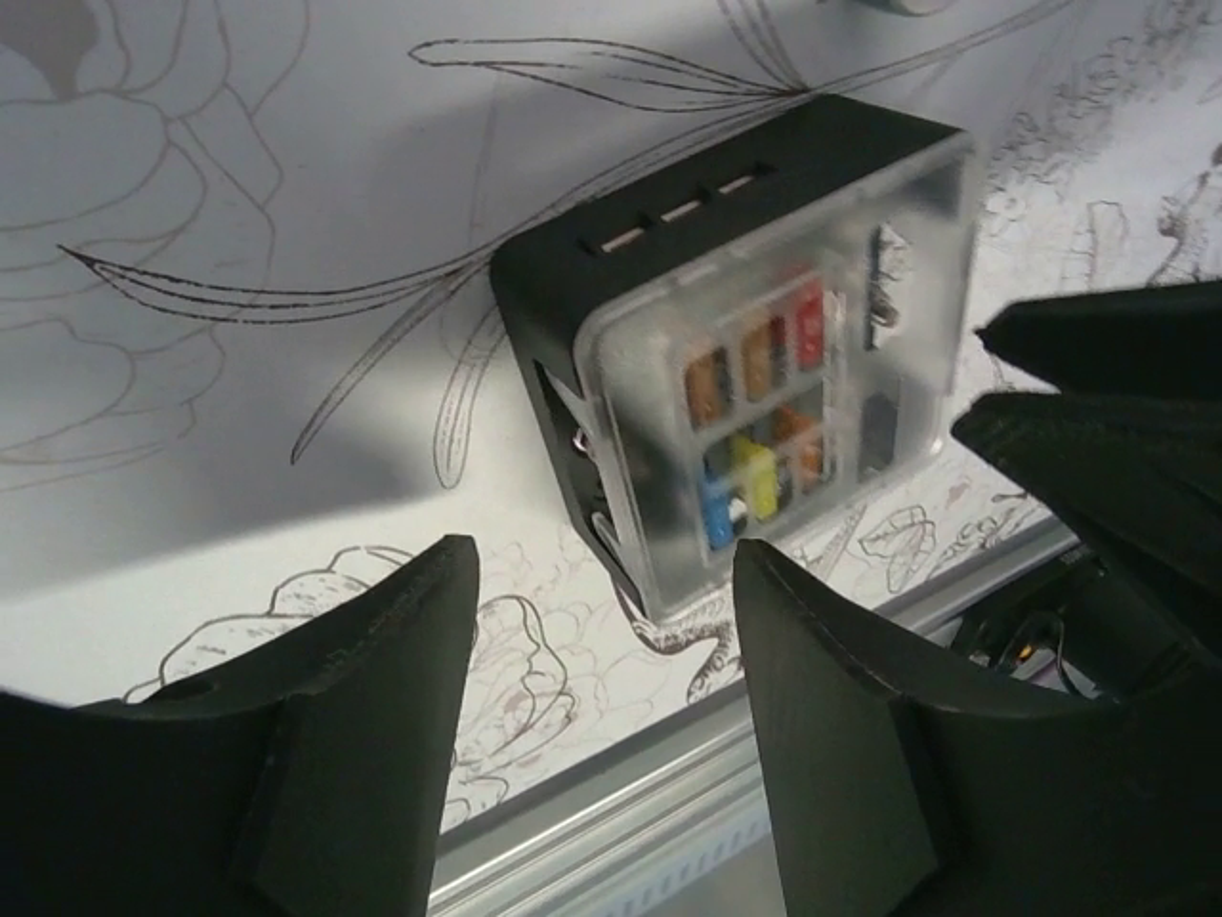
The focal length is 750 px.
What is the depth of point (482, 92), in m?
0.119
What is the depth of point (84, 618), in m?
0.133
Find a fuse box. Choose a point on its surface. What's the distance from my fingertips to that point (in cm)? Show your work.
Where the fingertips would meet: pixel (580, 551), depth ≈ 15.0 cm
Fuse box: pixel (736, 325), depth ≈ 13.0 cm
Ahead = object depth − fingertip depth = 13.0 − 15.0 = -2.0 cm
Right of the fingertips ≈ 2.8 cm
Down from the fingertips ≈ -4.1 cm
Straight-line distance = √(ahead² + right² + down²) = √((-2.0)² + 2.8² + (-4.1)²) = 5.4 cm
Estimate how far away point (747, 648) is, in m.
0.132
